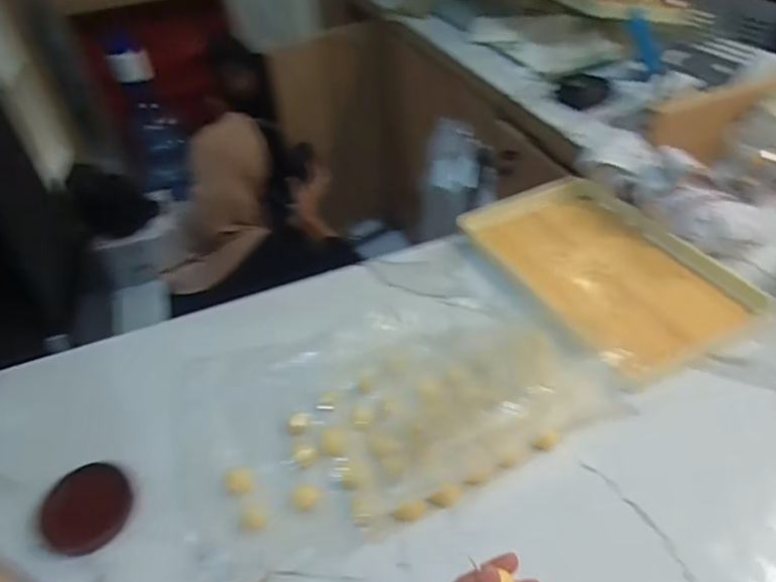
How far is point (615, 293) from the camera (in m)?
0.73
